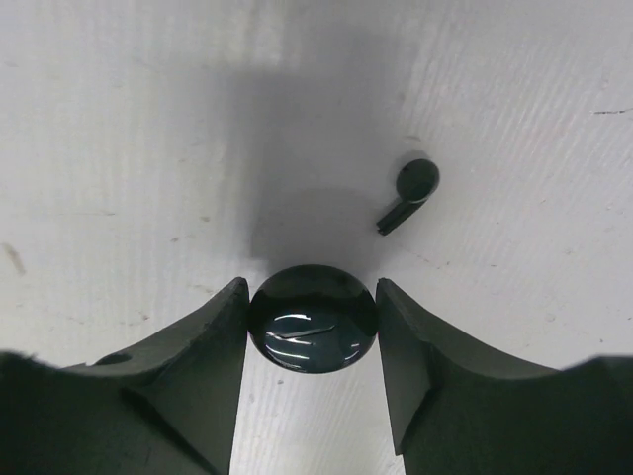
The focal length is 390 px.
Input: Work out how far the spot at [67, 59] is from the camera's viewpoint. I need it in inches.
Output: 4.6
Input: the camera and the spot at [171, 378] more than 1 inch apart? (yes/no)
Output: yes
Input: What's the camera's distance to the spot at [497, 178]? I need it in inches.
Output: 5.4
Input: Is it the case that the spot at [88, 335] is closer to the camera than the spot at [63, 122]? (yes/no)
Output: no
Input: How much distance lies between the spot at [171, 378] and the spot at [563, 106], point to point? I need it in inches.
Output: 5.4
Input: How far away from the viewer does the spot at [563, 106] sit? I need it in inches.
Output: 4.9
